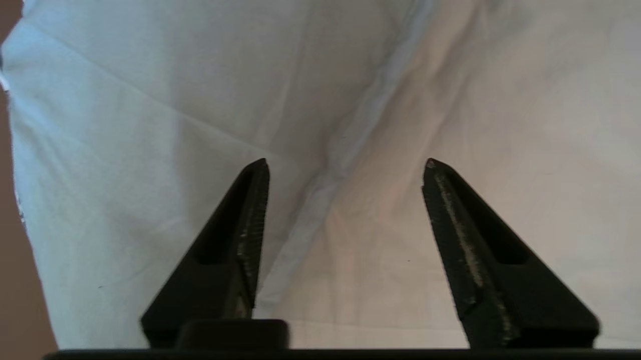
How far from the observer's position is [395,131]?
0.247m

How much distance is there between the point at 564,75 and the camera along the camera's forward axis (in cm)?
19.4

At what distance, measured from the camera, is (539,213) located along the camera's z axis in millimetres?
199

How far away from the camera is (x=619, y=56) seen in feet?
0.594

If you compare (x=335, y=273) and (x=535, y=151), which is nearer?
(x=535, y=151)

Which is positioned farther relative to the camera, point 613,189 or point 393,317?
point 393,317

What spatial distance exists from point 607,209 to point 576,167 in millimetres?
28

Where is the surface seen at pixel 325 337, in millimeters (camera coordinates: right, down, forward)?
(4, 134, 279)

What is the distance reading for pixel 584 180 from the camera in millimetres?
188

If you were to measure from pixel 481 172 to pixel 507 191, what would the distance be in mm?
19

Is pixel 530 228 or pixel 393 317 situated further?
pixel 393 317

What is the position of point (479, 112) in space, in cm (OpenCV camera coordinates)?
(10.6, -4.7, 21.7)

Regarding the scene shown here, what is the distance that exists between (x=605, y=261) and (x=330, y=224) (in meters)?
0.180

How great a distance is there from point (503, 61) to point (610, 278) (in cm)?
14.3

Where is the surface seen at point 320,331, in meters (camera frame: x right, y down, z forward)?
(0.000, 0.130, 0.282)

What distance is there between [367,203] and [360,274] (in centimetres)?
5.7

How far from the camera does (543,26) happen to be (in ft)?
0.654

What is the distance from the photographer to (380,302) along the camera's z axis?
0.253m

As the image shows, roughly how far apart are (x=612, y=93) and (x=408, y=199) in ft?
0.434

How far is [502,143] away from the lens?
21.0 cm

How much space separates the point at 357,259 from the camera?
262mm
